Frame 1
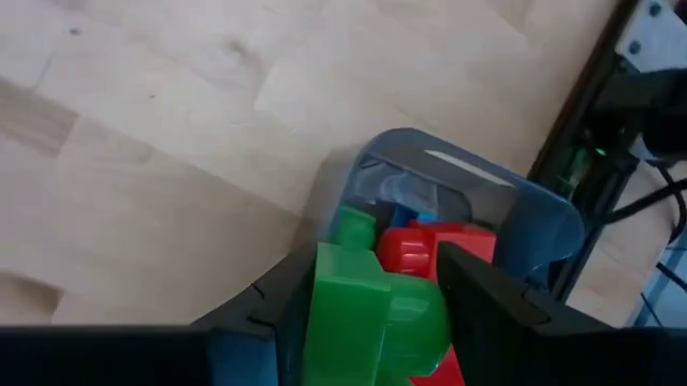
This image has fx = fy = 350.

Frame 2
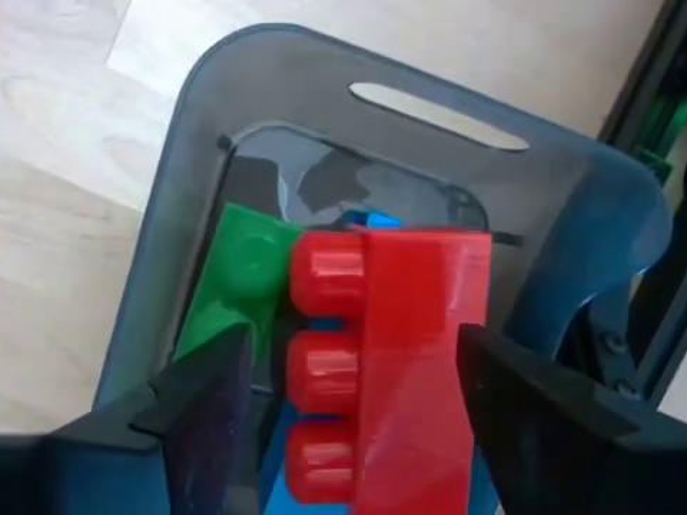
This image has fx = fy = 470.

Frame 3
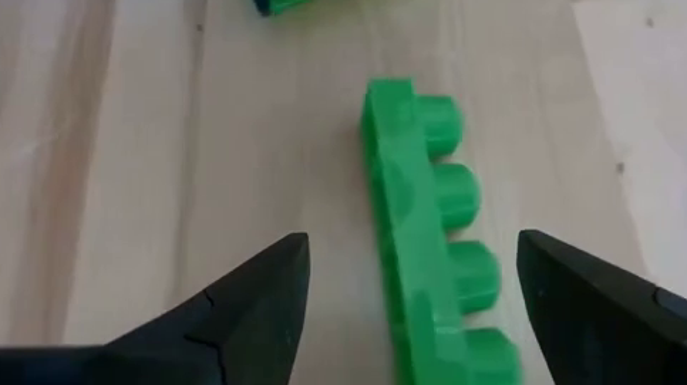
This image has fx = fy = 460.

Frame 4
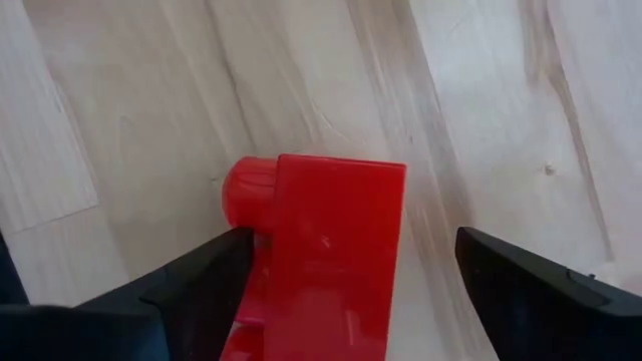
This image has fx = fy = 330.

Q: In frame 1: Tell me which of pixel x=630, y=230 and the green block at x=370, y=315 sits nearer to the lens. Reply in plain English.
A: Pretty sure it's the green block at x=370, y=315.
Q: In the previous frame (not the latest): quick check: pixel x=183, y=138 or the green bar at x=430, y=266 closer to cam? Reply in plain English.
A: The green bar at x=430, y=266 is closer to the camera.
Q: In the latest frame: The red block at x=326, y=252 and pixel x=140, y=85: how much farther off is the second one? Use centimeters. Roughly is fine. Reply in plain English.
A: Looks like 2 centimetres.
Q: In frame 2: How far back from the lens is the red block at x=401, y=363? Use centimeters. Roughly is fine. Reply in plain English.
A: The camera is 15 centimetres from the red block at x=401, y=363.
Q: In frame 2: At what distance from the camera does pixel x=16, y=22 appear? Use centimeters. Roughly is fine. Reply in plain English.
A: Estimated at 17 centimetres.
